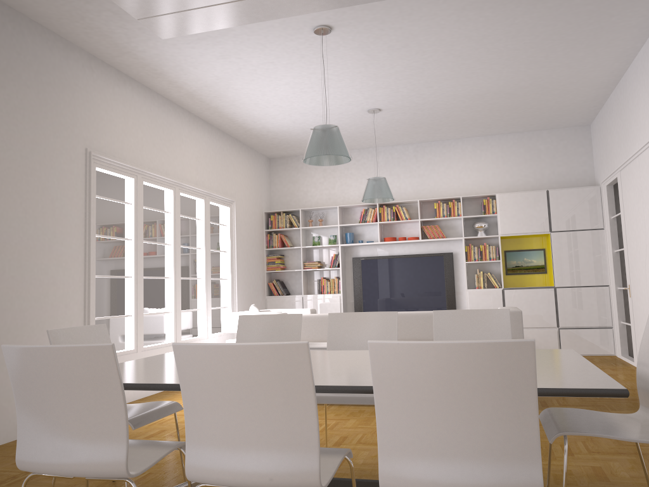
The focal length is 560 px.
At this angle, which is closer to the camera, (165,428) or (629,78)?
(165,428)

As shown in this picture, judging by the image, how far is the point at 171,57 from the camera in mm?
5734

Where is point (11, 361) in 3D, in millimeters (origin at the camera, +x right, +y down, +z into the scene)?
(-1135, 472, 2039)

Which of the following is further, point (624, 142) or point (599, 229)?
point (599, 229)

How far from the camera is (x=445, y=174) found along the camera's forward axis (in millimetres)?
9340

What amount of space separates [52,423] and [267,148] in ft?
25.5

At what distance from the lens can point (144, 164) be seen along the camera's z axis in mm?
6353

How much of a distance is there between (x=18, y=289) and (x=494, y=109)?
6.23 meters

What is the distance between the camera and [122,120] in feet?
19.7

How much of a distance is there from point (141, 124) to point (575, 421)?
5438mm

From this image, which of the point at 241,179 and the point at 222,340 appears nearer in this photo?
the point at 222,340

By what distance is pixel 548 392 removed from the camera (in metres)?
1.92

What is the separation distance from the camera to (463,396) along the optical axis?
162cm

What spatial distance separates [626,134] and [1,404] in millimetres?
7021

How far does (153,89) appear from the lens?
661 centimetres

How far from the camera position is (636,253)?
6665 millimetres

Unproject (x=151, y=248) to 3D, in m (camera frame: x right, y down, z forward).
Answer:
(-1.99, 0.19, 6.48)

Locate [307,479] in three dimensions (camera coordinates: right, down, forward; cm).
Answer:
(-5, 78, 177)

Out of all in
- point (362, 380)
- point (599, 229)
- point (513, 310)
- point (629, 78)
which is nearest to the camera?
point (362, 380)

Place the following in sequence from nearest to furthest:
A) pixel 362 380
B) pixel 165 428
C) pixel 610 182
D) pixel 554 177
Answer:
pixel 362 380, pixel 165 428, pixel 610 182, pixel 554 177

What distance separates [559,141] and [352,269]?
3.89m

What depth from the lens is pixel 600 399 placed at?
515 centimetres

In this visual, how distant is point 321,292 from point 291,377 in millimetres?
7682
